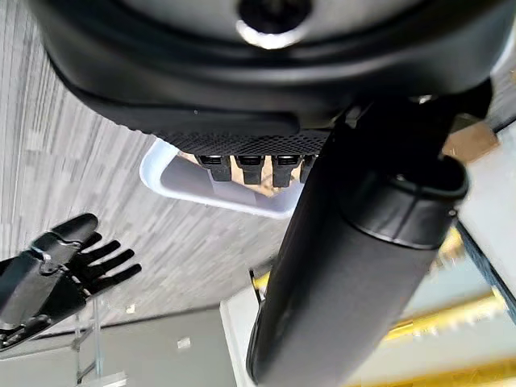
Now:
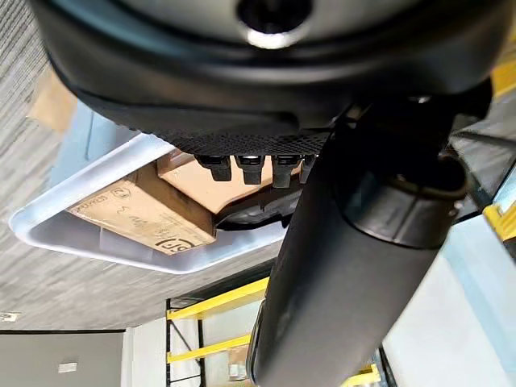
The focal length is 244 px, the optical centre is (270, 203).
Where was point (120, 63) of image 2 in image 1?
on the gripper
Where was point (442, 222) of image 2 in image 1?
on the gripper
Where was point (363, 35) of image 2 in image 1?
on the gripper
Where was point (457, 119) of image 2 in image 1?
on the gripper
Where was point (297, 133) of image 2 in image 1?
on the gripper
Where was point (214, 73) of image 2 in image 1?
on the gripper
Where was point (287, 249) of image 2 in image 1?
on the gripper
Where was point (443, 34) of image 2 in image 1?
on the gripper
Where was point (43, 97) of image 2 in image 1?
hidden
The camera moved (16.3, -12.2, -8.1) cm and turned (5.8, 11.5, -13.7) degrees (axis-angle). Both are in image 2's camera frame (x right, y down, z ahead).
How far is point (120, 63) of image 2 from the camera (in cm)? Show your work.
Match in image 1: it moves with the camera, so can't triangulate
Depth ≈ 4.7 cm
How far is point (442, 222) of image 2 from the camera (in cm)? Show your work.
Match in image 1: it moves with the camera, so can't triangulate
Depth ≈ 4.5 cm
